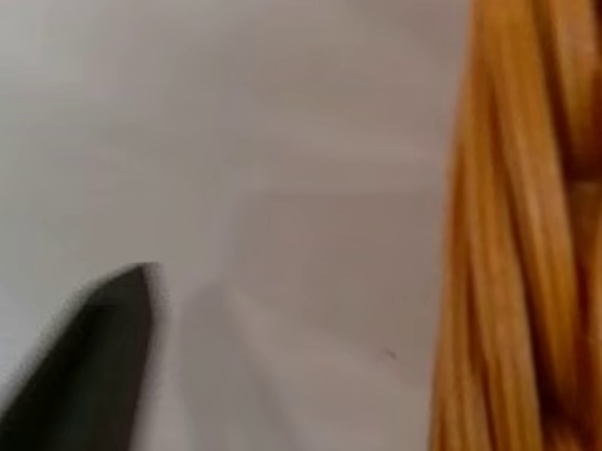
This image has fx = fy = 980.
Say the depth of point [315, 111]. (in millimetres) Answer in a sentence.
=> It's about 139 millimeters away.
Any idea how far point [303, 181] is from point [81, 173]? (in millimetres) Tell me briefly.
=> approx 30 millimeters
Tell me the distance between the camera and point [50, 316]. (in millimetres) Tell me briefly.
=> Depth: 141 millimeters.
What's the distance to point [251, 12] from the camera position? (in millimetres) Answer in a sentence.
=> The camera is 135 millimeters from point [251, 12].
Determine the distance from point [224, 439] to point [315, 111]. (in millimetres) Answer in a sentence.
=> The distance is about 50 millimeters.
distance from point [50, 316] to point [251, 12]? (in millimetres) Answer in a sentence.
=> It comes to 50 millimeters.
